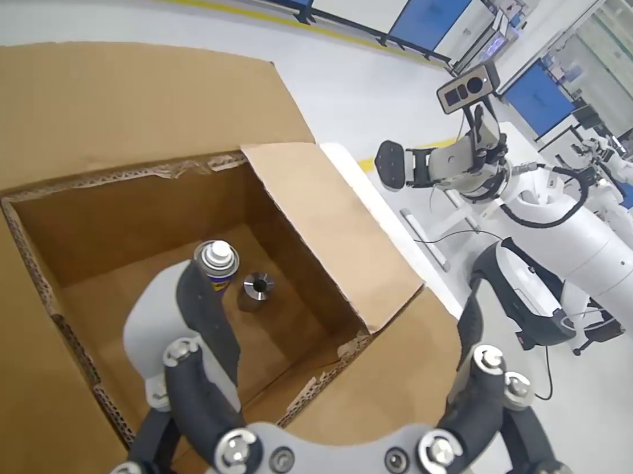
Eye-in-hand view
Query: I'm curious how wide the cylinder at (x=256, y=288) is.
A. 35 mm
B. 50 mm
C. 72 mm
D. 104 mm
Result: A
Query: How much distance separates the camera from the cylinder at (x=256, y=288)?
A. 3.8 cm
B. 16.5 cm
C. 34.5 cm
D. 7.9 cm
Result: C
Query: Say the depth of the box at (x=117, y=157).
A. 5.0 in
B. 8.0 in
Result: B
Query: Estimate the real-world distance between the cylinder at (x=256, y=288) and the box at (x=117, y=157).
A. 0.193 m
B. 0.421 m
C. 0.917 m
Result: A
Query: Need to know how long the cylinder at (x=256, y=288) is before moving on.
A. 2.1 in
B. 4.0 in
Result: A
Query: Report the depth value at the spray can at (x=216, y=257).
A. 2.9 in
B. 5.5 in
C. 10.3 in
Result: C
